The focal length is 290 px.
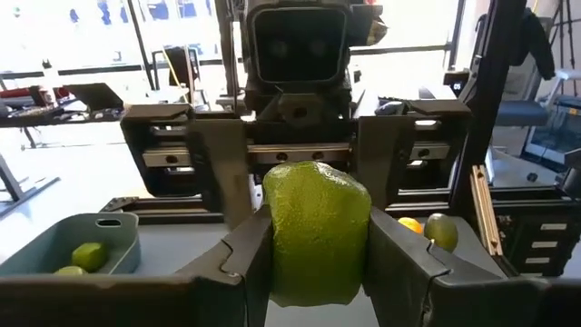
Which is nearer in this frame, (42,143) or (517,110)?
(517,110)

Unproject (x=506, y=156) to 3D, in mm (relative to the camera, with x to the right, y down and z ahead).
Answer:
(1742, -86, 2381)

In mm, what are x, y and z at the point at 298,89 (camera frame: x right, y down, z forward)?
(3, -39, 146)

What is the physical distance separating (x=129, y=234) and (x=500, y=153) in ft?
9.14

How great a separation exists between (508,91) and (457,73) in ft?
3.92

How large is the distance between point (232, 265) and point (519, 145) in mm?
2990

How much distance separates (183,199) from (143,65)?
9.182 feet

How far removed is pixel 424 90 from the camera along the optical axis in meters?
1.07

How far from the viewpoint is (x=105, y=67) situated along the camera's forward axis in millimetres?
2896

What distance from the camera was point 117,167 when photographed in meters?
2.73

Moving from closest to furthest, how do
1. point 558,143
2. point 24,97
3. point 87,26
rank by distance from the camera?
point 24,97
point 558,143
point 87,26

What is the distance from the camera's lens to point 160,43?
282.9 cm

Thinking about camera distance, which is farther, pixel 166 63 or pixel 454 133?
pixel 166 63

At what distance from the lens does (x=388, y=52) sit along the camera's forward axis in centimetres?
284.8

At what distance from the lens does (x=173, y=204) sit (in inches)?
24.66

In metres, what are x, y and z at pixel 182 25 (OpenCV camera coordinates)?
(-1.055, -1.342, 2.773)

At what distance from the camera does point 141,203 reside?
63.3 cm

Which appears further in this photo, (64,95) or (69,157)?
(69,157)

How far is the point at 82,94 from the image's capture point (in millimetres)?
1751

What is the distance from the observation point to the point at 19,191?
230.4cm

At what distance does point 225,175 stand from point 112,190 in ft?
8.65

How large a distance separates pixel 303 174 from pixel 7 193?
3.27 m

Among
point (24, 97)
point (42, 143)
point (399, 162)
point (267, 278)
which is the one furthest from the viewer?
point (42, 143)
